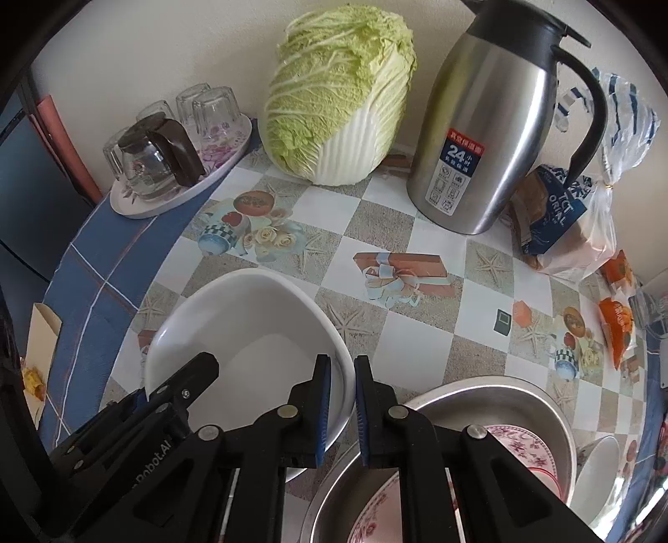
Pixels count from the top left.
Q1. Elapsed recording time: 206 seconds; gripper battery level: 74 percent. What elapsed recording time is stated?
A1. 206 seconds

Q2. Report the depth value at pixel column 311, row 252. In m, please. Tell me briefly.
A2. It's roughly 0.25 meters from the lens.

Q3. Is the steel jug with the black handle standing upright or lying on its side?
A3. The steel jug is standing upright.

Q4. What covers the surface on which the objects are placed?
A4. The surface is covered with a patterned, checked tablecloth that has a blue border.

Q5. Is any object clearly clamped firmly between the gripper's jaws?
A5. No, nothing is clearly clamped.

